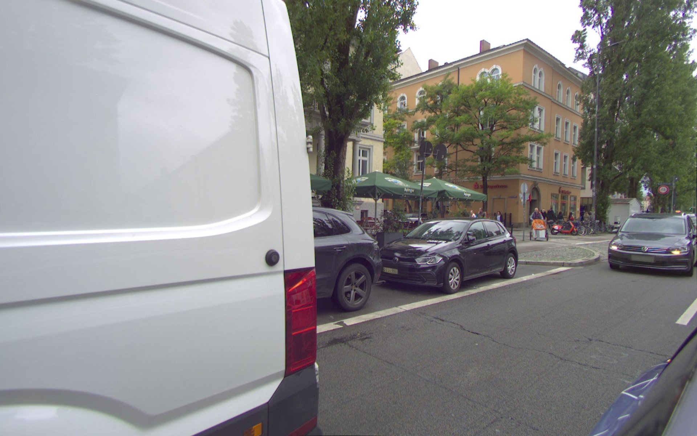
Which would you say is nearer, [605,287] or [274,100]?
[274,100]

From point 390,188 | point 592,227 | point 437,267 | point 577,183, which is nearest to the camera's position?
point 437,267

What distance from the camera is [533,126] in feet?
115

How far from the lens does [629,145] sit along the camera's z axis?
29694mm

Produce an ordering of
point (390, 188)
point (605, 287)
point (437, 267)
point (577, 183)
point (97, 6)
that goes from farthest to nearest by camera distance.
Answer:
point (577, 183) → point (390, 188) → point (605, 287) → point (437, 267) → point (97, 6)

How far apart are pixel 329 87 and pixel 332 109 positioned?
0.47 ft

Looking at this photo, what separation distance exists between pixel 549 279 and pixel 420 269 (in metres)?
3.77

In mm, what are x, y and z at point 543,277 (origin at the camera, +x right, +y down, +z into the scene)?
(4793, 1471, 8653)

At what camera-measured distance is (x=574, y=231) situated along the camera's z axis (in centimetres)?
2582

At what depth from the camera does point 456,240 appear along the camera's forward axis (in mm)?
7245

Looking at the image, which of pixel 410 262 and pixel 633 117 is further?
pixel 633 117

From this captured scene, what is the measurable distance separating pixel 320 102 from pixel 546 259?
38.7 feet

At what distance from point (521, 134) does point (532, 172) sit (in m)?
3.94

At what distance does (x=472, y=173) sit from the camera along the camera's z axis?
37.7 m

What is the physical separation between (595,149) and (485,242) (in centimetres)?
2974

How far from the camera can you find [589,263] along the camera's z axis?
36.4 feet

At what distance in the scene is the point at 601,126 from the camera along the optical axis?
31.7 metres

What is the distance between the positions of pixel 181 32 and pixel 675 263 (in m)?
12.1

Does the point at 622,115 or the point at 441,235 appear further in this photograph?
the point at 622,115

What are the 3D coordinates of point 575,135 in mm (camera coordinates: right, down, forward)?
(27261, -8873, 42400)

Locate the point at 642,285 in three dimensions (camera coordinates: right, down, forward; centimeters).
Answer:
(646, 148, 780)

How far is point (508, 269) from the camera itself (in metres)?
8.48

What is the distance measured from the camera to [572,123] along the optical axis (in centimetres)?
4168
